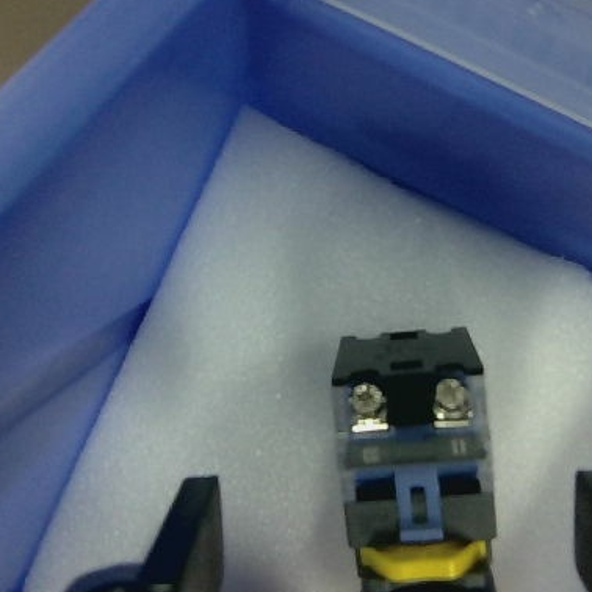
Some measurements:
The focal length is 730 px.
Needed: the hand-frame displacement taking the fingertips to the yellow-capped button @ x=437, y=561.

0.3 inches right, then 0.0 inches down, then 0.9 inches back

